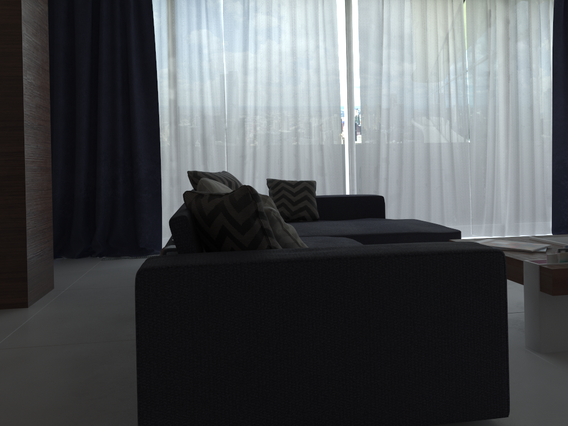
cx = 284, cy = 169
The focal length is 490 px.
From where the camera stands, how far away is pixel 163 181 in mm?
4494

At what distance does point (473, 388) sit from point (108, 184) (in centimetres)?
370

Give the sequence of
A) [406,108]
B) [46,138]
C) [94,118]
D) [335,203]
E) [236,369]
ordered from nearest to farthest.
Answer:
[236,369] < [46,138] < [335,203] < [94,118] < [406,108]

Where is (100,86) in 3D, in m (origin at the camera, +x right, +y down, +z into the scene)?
(-1.61, -0.72, 4.30)

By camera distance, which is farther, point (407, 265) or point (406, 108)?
point (406, 108)

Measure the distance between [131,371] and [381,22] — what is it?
3.90m

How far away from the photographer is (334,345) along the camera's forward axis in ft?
4.22

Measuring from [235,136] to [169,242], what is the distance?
2643 millimetres

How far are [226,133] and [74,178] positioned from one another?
55.1 inches

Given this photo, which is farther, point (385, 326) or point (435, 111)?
point (435, 111)

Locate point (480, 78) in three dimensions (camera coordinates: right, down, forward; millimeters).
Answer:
(1971, -913, 4925)

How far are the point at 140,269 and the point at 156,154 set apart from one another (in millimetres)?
3330

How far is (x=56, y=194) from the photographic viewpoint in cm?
424

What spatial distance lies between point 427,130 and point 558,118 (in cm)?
143

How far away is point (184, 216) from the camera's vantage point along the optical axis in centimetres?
144

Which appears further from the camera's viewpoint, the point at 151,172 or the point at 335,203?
the point at 151,172

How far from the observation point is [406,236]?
3265 mm

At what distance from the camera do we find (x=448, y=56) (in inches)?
189

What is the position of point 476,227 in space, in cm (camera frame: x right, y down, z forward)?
(192, 58, 489)

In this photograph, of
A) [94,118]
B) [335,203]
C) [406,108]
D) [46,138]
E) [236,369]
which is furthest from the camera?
[406,108]

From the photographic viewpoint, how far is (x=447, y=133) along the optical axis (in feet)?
15.8

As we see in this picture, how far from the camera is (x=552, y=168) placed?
500 cm

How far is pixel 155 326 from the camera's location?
122 cm
